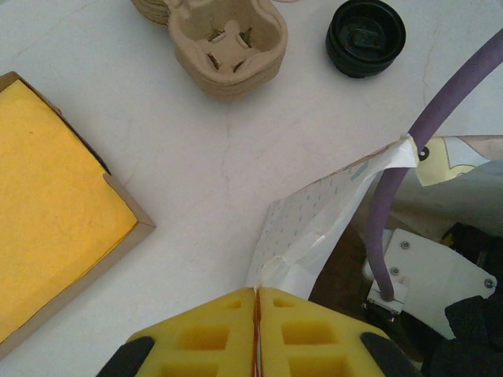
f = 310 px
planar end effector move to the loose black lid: Right by 14 cm; up by 8 cm.
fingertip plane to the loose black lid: 36 cm.
